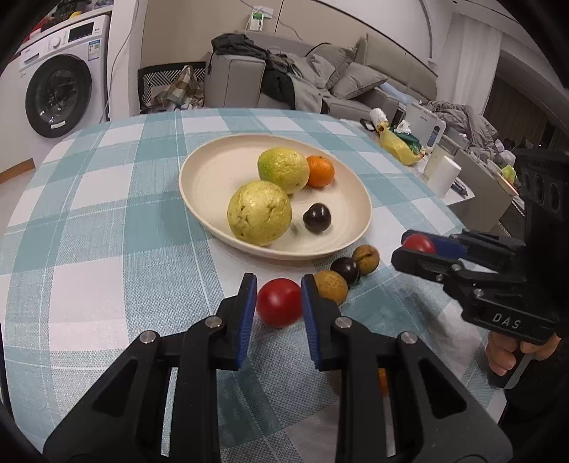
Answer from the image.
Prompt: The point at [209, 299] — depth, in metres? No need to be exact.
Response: Its depth is about 0.14 m.

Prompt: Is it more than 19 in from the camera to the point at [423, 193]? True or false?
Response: False

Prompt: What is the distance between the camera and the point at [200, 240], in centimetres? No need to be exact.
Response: Depth: 17 cm.

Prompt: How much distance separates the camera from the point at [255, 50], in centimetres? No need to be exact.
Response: Roughly 84 cm.

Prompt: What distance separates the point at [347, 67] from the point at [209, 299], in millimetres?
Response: The distance is about 1721 mm.

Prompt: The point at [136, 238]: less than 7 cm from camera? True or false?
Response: False

